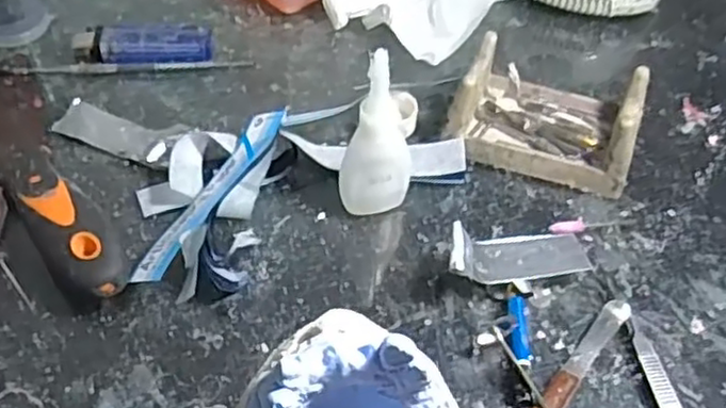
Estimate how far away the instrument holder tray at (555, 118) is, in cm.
39.5
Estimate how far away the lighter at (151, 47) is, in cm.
44.4
